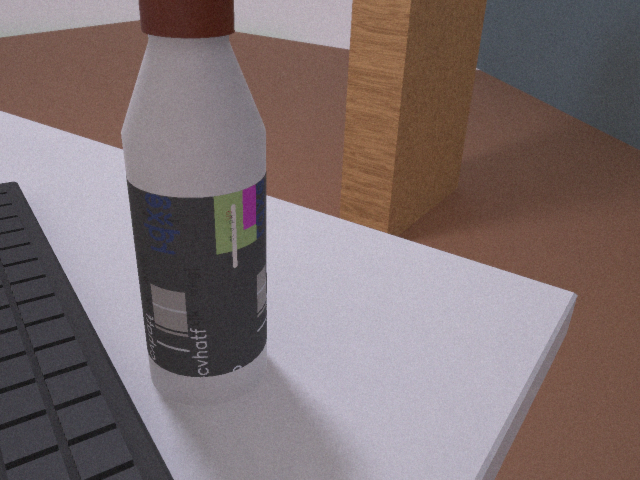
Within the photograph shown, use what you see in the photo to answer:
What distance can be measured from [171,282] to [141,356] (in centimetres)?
6.9

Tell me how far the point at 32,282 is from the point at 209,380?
0.111m

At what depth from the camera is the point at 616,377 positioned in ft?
4.435

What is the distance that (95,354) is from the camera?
243mm

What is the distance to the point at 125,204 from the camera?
1.322 ft

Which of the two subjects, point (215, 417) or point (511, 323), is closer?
point (215, 417)

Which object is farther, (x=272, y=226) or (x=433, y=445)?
(x=272, y=226)

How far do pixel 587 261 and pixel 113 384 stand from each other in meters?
1.835

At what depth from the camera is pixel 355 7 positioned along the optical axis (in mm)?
1619

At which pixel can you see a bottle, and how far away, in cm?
(198, 205), 19.8 cm

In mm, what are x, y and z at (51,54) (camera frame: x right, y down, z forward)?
(-1890, -1306, 4196)

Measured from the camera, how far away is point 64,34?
4.907 metres

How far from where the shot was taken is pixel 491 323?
29.7 cm

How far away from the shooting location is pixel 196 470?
21.1 centimetres

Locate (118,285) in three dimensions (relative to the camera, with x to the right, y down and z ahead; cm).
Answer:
(-10.6, 2.4, 31.4)

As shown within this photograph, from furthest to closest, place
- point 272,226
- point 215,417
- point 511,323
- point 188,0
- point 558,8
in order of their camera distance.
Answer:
point 558,8, point 272,226, point 511,323, point 215,417, point 188,0

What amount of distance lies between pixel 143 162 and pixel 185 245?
3.1 cm

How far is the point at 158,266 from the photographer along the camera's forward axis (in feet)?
0.694
